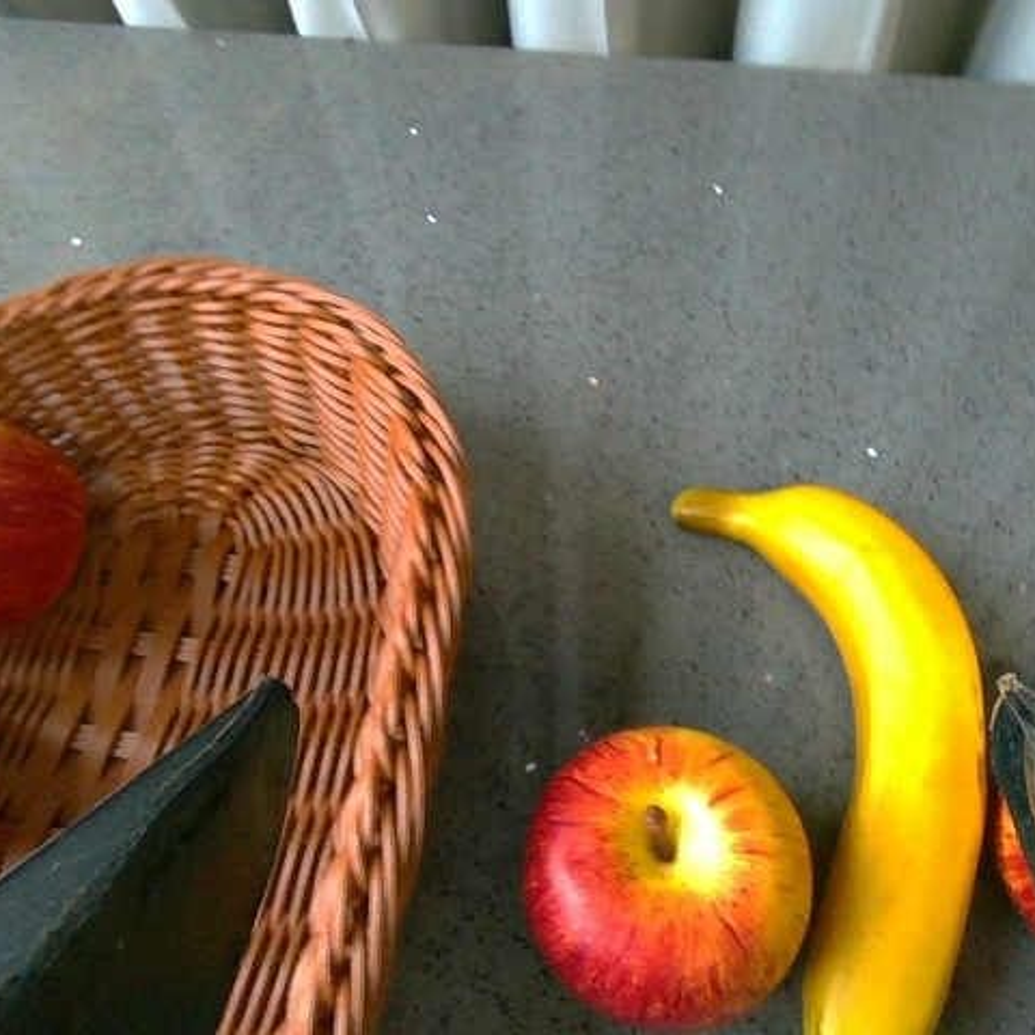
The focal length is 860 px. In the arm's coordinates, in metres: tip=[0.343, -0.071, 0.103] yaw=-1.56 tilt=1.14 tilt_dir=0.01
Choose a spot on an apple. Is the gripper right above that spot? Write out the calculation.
Apple: pixel (669, 878)
Where the gripper would land: (583, 918)
Gap right in the picture ≈ 0.020 m
Gap up in the picture ≈ 0.009 m
Picture right, in the arm's axes = (cos(yaw), sin(yaw)) = (cos(-1.56), sin(-1.56)) = (0.011, -1.000)
Picture up, in the arm's axes = (-sin(yaw), cos(yaw)) = (1.000, 0.011)
Move = gap right × picture right + gap up × picture up = 0.020 × (0.011, -1.000) + 0.009 × (1.000, 0.011) = (0.009, -0.020) m
Goal = tip + move = (0.343, -0.071) + (0.009, -0.020) = (0.352, -0.091) m
Length of the move = √(0.009² + (-0.020)²) = 0.022 m
Lined up (within 0.02 m)? 0.022 ≥ 0.02, so no
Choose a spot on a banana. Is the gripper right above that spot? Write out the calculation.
Banana: pixel (898, 893)
Where the gripper would land: (583, 918)
Gap right in the picture ≈ 0.083 m
Gap up in the picture ≈ 0.011 m
Picture right, in the arm's axes = (cos(yaw), sin(yaw)) = (cos(-1.56), sin(-1.56)) = (0.011, -1.000)
Picture up, in the arm's axes = (-sin(yaw), cos(yaw)) = (1.000, 0.011)
Move = gap right × picture right + gap up × picture up = 0.083 × (0.011, -1.000) + 0.011 × (1.000, 0.011) = (0.012, -0.083) m
Goal = tip + move = (0.343, -0.071) + (0.012, -0.083) = (0.355, -0.154) m
Length of the move = √(0.012² + (-0.083)²) = 0.084 m
Lined up (within 0.02 m)? 0.084 ≥ 0.02, so no
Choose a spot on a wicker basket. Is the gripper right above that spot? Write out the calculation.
Wicker basket: pixel (261, 443)
Where the gripper would land: (583, 918)
Gap right in the picture ≈ -0.122 m
Gap up in the picture ≈ 0.180 m
Picture right, in the arm's axes = (cos(yaw), sin(yaw)) = (cos(-1.56), sin(-1.56)) = (0.011, -1.000)
Picture up, in the arm's axes = (-sin(yaw), cos(yaw)) = (1.000, 0.011)
Move = gap right × picture right + gap up × picture up = -0.122 × (0.011, -1.000) + 0.180 × (1.000, 0.011) = (0.179, 0.124) m
Goal = tip + move = (0.343, -0.071) + (0.179, 0.124) = (0.522, 0.053) m
Length of the move = √(0.179² + 0.124²) = 0.218 m
Lined up (within 0.02 m)? 0.218 ≥ 0.02, so no
